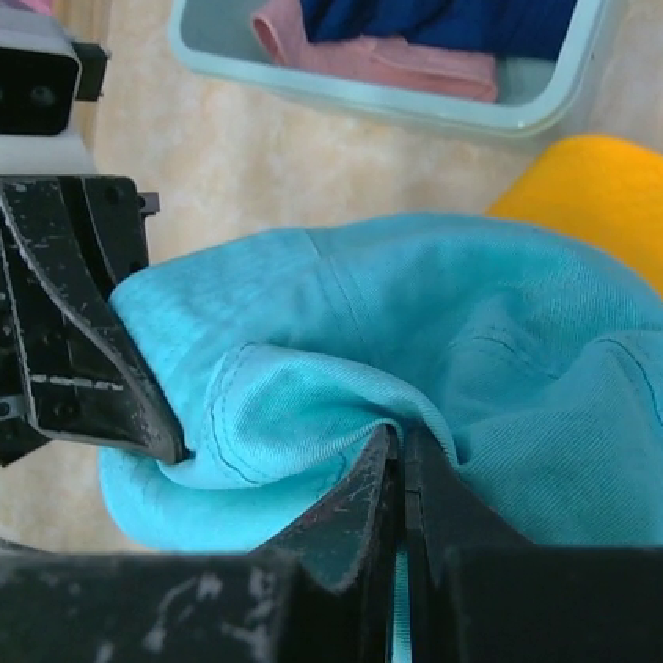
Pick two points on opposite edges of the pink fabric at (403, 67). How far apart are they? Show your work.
True span ~ 18.6 cm
Endpoints: (258, 11), (489, 100)
Apparent span = sqrt((489 - 258)**2 + (100 - 11)**2) = 248 px
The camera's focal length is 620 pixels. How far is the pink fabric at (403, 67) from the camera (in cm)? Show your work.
Depth = focal length * true span / apparent span = 620 * 18.6 / 248 = 46.5 cm
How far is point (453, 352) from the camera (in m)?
0.18
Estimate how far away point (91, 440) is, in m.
0.23
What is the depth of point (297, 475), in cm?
17.1
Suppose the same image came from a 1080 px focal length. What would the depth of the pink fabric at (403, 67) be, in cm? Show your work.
Depth = focal length * true span / apparent span = 1080 * 18.6 / 248 = 81.0 cm
